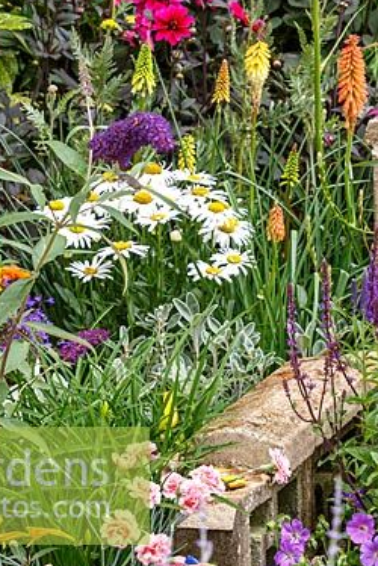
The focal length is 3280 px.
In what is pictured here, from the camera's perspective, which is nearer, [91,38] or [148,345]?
[148,345]

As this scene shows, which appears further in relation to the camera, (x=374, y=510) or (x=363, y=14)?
(x=363, y=14)

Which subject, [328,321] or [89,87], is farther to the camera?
[89,87]

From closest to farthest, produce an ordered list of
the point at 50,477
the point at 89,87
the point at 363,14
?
1. the point at 50,477
2. the point at 89,87
3. the point at 363,14

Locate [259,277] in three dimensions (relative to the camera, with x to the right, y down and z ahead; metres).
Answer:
(0.17, -0.01, 8.06)

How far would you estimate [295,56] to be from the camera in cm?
999

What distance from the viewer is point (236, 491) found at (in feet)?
20.3

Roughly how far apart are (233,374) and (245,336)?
3.6 inches

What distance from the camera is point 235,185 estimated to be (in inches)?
345

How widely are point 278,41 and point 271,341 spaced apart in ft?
9.19

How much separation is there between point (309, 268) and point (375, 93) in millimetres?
1366

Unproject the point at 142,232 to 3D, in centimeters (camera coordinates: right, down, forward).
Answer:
(-12, -13, 821)

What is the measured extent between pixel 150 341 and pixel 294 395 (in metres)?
0.35

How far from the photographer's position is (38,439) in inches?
229

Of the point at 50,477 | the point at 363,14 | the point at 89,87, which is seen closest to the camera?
the point at 50,477

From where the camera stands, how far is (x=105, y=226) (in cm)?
760

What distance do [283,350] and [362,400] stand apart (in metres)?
1.40

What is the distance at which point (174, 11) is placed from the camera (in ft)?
30.1

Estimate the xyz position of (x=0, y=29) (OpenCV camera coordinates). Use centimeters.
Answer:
(-56, -75, 970)

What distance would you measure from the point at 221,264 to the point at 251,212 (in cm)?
60

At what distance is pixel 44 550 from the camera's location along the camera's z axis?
239 inches

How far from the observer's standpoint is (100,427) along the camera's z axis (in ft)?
20.3

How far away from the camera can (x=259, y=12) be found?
9046mm
